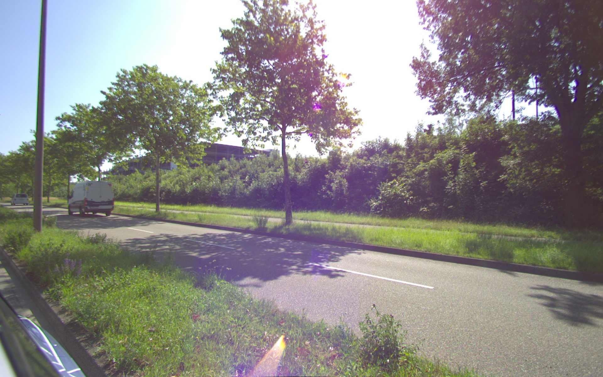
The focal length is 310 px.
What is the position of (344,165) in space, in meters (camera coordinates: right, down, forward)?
(4.66, -2.11, 30.77)

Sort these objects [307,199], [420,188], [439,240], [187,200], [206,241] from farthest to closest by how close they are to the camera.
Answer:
1. [187,200]
2. [307,199]
3. [420,188]
4. [206,241]
5. [439,240]

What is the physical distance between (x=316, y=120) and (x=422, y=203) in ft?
40.5

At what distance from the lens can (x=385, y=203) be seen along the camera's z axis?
2200 cm

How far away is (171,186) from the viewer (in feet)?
154

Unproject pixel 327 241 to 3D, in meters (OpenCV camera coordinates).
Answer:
(1.06, 1.82, 10.88)

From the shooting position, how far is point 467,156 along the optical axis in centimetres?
2065

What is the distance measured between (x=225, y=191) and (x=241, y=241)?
2720 cm

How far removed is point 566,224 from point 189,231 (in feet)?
61.5

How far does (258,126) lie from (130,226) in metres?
8.70

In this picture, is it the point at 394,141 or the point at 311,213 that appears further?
the point at 394,141

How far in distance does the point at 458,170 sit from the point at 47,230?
2440cm

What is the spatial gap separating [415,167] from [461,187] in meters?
5.64

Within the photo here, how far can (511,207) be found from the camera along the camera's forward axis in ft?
61.5

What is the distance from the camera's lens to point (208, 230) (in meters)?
15.2

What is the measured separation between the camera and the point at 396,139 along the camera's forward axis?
98.7 feet

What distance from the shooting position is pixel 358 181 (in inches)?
1085

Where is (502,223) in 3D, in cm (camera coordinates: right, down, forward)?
(1143, 195, 1743)

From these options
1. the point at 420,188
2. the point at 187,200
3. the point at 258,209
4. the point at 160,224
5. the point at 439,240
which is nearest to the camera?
the point at 439,240

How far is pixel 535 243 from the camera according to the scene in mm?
9142

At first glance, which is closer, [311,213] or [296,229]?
[296,229]

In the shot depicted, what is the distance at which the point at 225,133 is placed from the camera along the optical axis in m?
17.6

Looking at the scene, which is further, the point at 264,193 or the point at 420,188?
the point at 264,193
